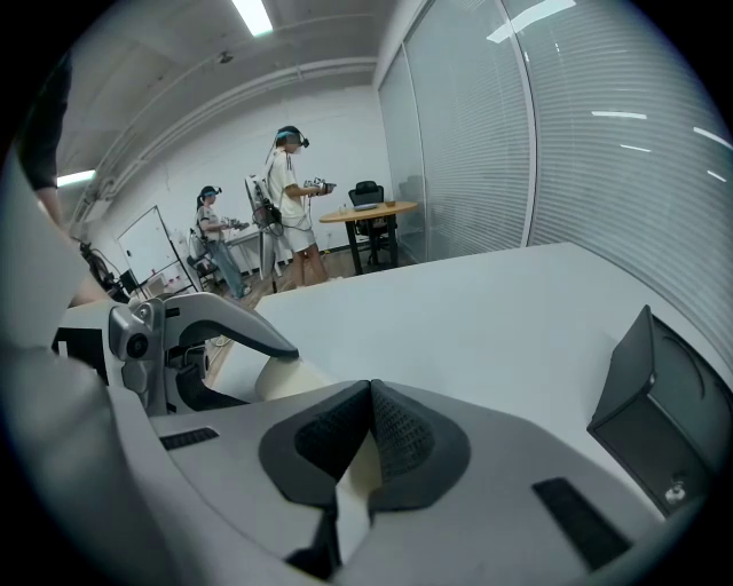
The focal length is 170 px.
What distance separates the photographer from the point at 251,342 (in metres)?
0.118

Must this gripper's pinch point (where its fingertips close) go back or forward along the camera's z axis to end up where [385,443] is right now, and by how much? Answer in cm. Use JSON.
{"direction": "back", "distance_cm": 3.2}

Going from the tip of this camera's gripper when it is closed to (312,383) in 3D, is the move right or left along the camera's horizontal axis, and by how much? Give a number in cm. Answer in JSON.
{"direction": "left", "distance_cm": 3.7}

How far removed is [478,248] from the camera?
1041 mm

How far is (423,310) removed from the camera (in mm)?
261

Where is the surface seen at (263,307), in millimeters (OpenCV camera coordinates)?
(-232, 25, 348)

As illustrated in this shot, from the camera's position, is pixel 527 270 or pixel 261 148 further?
pixel 261 148

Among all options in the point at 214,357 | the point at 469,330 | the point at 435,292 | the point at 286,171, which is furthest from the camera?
the point at 214,357

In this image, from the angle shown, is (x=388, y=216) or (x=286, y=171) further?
(x=388, y=216)

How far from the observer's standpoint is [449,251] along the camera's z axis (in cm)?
142.3

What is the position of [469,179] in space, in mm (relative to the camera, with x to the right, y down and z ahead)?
(654, -765, 913)

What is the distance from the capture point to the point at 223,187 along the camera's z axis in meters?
2.264

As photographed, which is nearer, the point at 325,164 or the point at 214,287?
the point at 325,164

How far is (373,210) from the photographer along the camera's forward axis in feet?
5.114

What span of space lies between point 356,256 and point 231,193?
271.2cm

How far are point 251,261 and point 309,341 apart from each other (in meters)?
3.701

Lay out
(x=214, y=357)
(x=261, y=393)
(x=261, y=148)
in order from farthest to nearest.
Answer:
(x=261, y=148), (x=214, y=357), (x=261, y=393)

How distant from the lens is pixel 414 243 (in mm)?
2265

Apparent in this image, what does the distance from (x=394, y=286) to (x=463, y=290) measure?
127 mm

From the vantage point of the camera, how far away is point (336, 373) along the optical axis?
0.630 feet

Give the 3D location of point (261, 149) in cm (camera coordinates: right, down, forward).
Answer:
(-176.5, -241.7, 206.6)

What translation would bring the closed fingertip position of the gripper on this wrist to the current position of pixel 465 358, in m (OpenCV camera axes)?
(0.118, 0.019, 0.071)

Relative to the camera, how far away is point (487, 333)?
0.652 ft

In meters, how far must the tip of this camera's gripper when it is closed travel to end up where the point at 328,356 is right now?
0.121

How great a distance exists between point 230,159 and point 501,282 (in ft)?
12.913

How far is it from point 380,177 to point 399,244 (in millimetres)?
1174

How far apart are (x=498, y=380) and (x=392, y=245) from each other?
6.371ft
